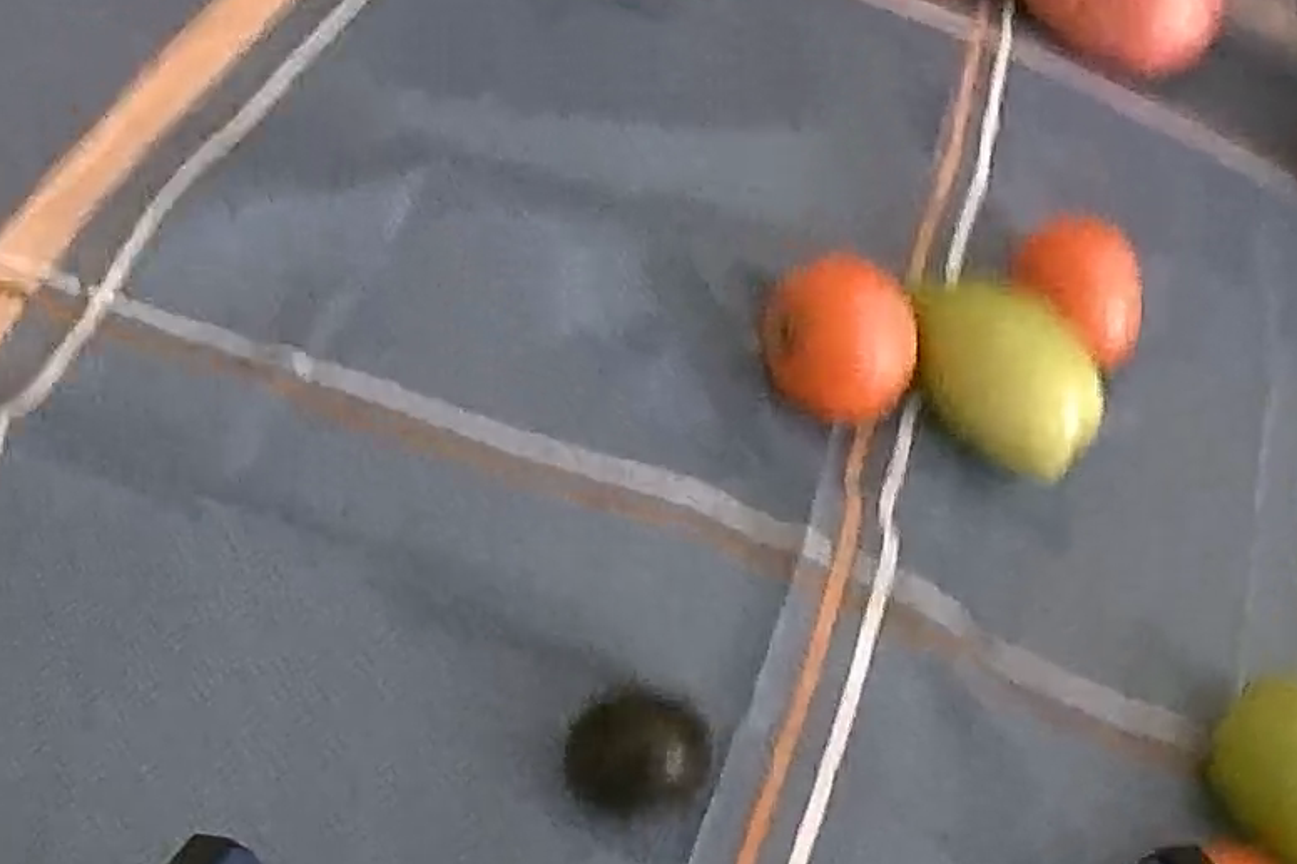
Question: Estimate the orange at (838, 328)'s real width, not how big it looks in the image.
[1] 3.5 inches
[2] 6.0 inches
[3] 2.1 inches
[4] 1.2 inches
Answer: [4] 1.2 inches

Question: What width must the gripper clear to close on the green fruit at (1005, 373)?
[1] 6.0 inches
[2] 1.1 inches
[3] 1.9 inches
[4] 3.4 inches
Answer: [3] 1.9 inches

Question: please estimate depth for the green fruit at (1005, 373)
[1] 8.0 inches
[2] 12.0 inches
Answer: [1] 8.0 inches

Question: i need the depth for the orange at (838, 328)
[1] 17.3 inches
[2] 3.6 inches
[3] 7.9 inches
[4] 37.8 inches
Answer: [3] 7.9 inches

